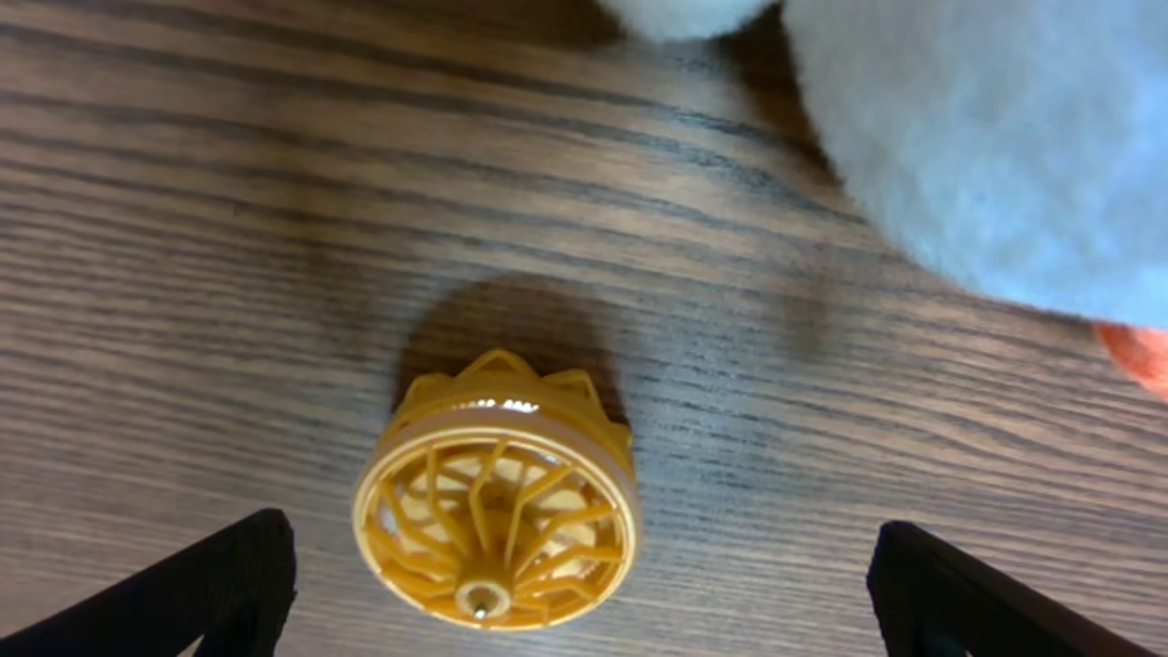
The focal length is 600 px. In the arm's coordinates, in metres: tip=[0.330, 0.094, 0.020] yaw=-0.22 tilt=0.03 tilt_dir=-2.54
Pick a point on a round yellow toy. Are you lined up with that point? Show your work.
Round yellow toy: at (497, 508)
Spot straight below the gripper: (582, 515)
Offset right in the picture ≈ -0.014 m
Offset up in the picture ≈ 0.003 m
Picture right, in the arm's axes = (cos(yaw), sin(yaw)) = (cos(-0.22), sin(-0.22)) = (0.976, -0.218)
Picture up, in the arm's axes = (-sin(yaw), cos(yaw)) = (0.218, 0.976)
Move = offset right · picture right + offset up · picture up = -0.014 · (0.976, -0.218) + 0.003 · (0.218, 0.976) = (-0.013, 0.006) m
New position = tip + move = (0.330, 0.094) + (-0.013, 0.006) = (0.317, 0.100) m
Distance to move = √((-0.013)² + 0.006²) = 0.014 m
Lined up (within 0.02 m)? 0.014 < 0.02, so yes
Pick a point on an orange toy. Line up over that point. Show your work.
Orange toy: at (1137, 345)
Spot straight below the gripper: (582, 515)
Offset right in the picture ≈ 0.078 m
Offset up in the picture ≈ 0.034 m
Picture right, in the arm's axes = (cos(yaw), sin(yaw)) = (cos(-0.22), sin(-0.22)) = (0.976, -0.218)
Picture up, in the arm's axes = (-sin(yaw), cos(yaw)) = (0.218, 0.976)
Move = offset right · picture right + offset up · picture up = 0.078 · (0.976, -0.218) + 0.034 · (0.218, 0.976) = (0.084, 0.016) m
New position = tip + move = (0.330, 0.094) + (0.084, 0.016) = (0.414, 0.110) m
Distance to move = √(0.084² + 0.016²) = 0.086 m
Already lined up (within 0.02 m)? 0.086 ≥ 0.02, so no
